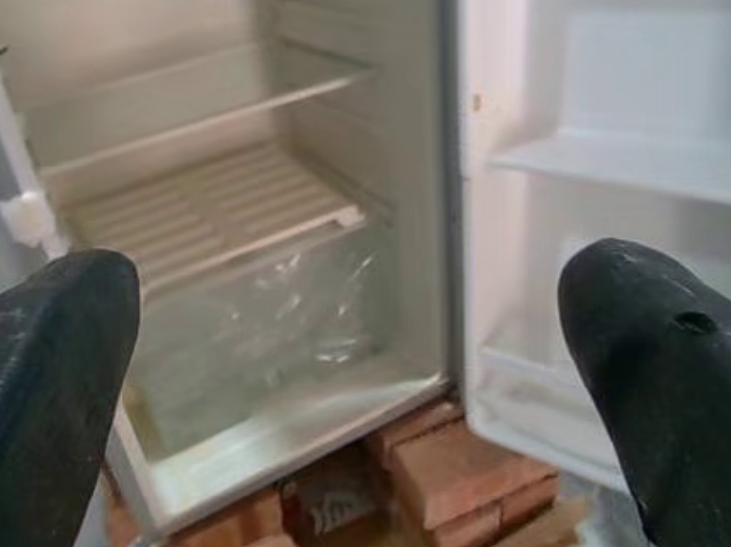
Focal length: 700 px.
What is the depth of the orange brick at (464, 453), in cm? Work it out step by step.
Real size ≈ 10.0 cm
Edge pixels: (452, 425), (487, 503)
Apparent size = √((487 - 452)² + (503 - 425)²) = 85 px
Distance = focal length · real size / apparent size = 700 · 10.0 / 85 = 82.4 cm
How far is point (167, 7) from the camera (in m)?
0.87
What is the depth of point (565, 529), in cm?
91.9
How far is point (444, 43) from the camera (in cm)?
66.8
